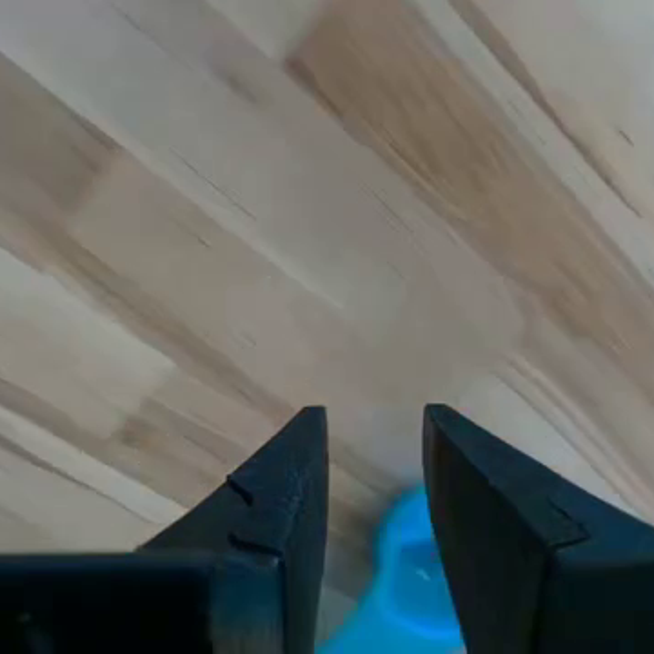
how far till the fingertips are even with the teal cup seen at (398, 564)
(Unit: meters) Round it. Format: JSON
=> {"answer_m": 0.07}
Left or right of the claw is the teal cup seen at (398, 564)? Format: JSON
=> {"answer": "right"}
